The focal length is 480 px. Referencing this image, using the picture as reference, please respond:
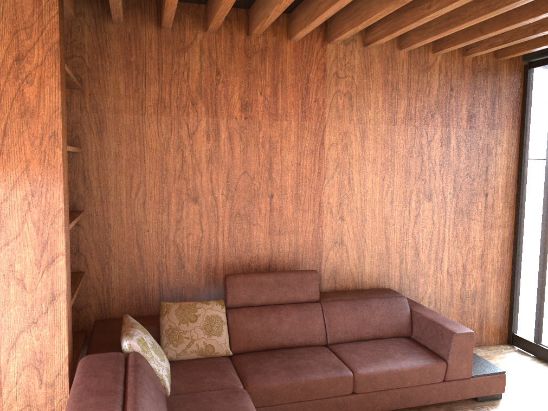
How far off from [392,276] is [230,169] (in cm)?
147

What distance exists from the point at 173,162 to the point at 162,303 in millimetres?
888

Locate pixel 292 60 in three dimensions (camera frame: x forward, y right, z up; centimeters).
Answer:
(326, 13, 98)

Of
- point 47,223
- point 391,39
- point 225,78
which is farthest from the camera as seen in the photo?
point 391,39

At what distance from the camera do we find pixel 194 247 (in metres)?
3.18

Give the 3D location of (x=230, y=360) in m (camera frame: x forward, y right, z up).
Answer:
(2.86, -0.26, -0.92)

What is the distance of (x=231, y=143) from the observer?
3.19 meters

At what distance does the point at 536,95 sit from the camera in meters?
3.67

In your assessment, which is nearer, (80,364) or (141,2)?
(80,364)

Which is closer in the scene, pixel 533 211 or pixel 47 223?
pixel 47 223

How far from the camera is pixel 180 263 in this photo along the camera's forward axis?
3.17m

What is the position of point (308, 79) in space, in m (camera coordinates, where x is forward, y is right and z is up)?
(3.30, 0.23, 0.86)

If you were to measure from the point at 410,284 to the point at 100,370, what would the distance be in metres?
2.39

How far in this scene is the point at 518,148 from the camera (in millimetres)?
3823

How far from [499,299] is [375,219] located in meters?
1.34

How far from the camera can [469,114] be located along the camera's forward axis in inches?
145

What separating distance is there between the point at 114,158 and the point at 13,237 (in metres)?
0.99

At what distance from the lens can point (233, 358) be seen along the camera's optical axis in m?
2.88

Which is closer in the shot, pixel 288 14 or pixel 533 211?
pixel 288 14

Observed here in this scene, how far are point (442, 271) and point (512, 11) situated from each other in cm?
190

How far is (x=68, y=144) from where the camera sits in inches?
115

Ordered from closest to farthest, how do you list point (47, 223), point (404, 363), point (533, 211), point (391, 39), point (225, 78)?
point (47, 223) < point (404, 363) < point (225, 78) < point (391, 39) < point (533, 211)

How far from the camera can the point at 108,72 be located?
2.95m
